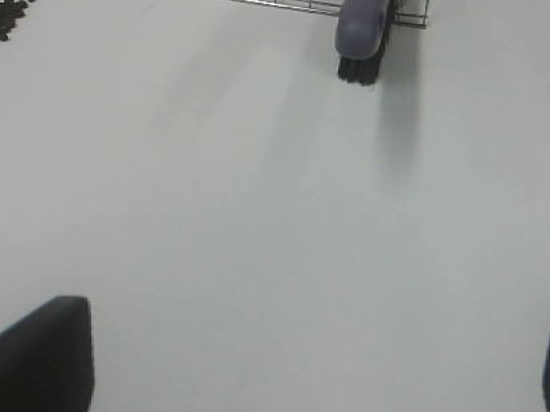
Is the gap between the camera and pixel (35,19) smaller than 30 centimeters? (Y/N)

N

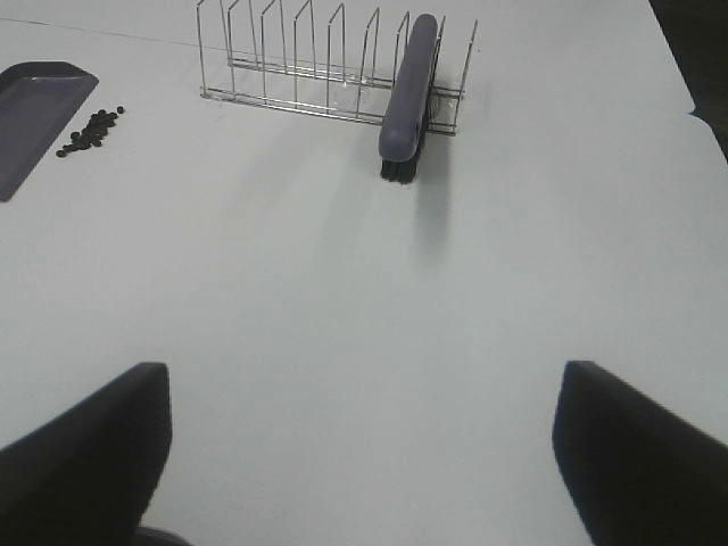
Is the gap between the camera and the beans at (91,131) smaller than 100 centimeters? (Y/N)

Y

